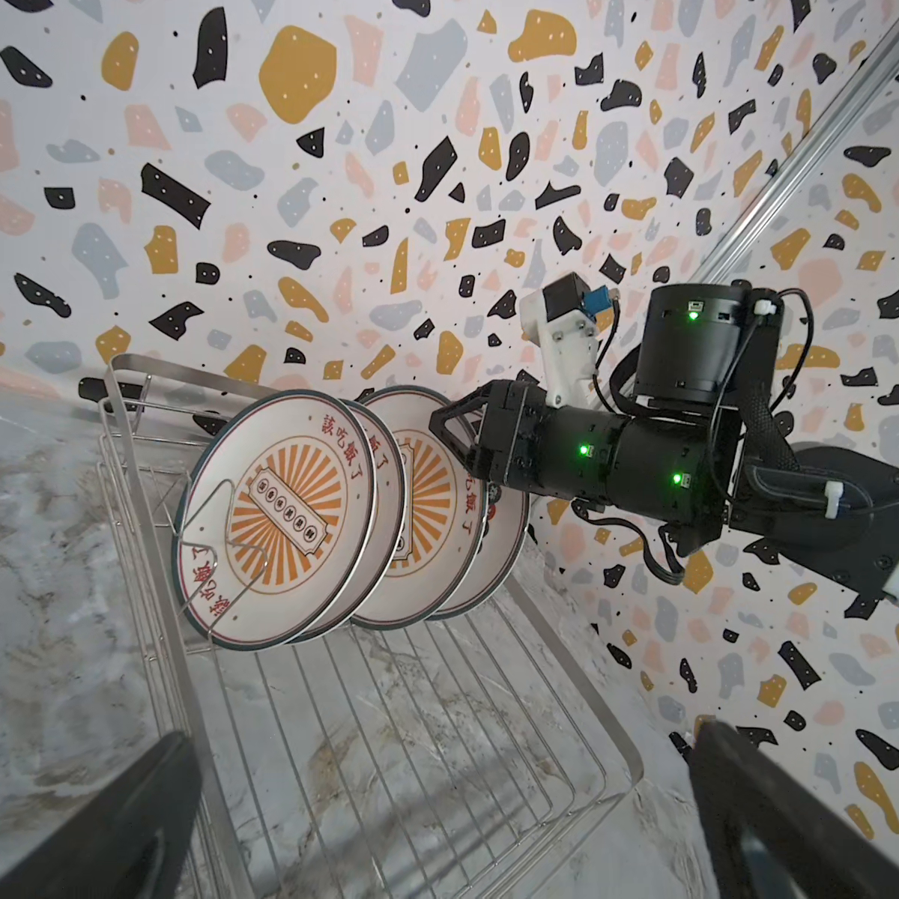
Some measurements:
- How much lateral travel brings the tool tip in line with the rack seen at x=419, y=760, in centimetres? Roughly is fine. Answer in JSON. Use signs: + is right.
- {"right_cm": -2}
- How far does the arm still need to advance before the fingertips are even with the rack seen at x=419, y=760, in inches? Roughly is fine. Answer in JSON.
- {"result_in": 8}
